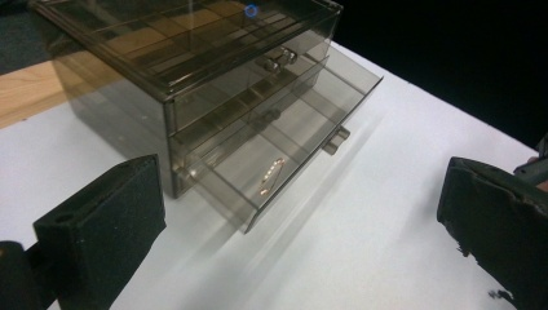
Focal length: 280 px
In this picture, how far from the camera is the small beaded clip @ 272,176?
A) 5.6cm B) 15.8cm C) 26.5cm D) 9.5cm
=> C
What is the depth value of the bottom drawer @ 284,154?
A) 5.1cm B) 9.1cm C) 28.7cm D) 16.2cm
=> C
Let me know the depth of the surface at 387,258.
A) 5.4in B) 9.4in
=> B
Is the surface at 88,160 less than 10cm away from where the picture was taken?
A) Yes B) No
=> B
